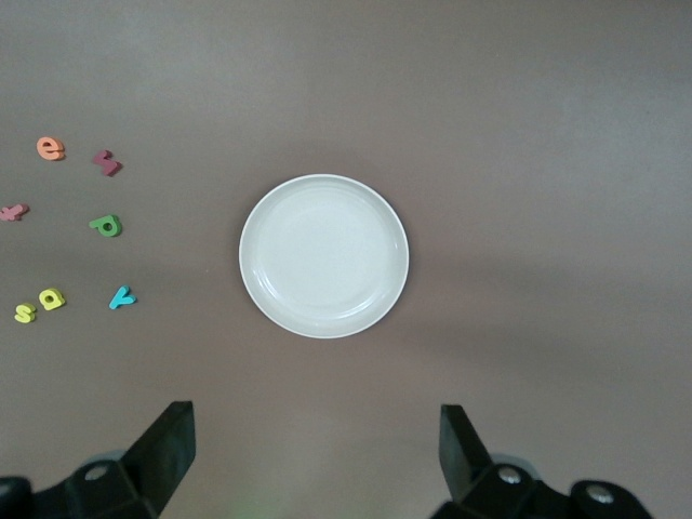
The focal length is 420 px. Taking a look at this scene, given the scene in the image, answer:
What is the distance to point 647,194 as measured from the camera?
0.484 metres

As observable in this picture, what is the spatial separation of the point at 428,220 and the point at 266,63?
25.5cm

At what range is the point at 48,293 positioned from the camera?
20.74 inches

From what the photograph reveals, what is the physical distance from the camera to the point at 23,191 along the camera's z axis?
0.502m

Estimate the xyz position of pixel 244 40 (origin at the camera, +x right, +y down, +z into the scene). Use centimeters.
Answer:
(-11.3, -24.1, 45.3)

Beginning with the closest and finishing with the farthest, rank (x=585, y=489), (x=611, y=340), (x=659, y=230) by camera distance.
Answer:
(x=585, y=489) < (x=659, y=230) < (x=611, y=340)

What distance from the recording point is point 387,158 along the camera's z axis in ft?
1.582

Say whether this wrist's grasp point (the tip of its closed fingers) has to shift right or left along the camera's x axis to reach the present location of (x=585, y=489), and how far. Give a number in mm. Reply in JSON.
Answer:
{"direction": "right", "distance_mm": 67}

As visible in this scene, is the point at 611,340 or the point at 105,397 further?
the point at 105,397

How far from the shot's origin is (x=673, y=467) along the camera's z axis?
0.572 metres

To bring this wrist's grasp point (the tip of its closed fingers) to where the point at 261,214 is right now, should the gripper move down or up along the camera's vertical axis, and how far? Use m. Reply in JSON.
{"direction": "up", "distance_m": 0.114}

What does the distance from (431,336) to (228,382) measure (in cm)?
27.7

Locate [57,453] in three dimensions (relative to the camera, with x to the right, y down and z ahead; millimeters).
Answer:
(-420, 278, 598)

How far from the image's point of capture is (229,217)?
505 mm

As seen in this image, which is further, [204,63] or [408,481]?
[408,481]

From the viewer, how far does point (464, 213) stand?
1.626 feet

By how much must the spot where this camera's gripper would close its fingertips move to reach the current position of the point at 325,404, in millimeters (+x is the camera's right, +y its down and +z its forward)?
(-20, 135, 402)

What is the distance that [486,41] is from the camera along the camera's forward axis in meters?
0.448

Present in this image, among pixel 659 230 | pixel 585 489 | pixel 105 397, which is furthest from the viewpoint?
pixel 105 397

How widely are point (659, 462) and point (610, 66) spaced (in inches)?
20.59

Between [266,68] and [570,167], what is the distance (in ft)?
1.188

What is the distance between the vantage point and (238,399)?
568mm

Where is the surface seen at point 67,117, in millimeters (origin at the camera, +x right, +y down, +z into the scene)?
(-325, -166, 479)

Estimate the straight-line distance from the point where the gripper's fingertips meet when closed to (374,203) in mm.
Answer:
343

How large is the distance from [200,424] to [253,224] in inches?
11.88

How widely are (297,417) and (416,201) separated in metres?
0.331
